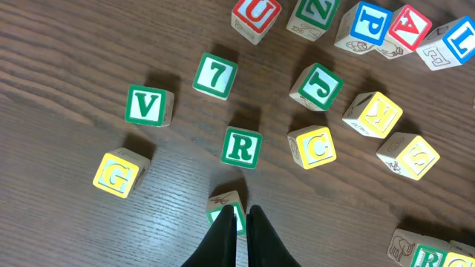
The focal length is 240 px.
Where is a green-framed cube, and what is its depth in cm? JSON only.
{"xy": [217, 71], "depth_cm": 19.3}
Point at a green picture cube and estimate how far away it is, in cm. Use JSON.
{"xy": [149, 108], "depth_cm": 19.2}
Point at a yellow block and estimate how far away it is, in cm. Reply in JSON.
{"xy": [317, 152], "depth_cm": 20.2}
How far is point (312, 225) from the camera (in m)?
0.24
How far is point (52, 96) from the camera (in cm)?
21.6
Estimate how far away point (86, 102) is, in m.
0.22
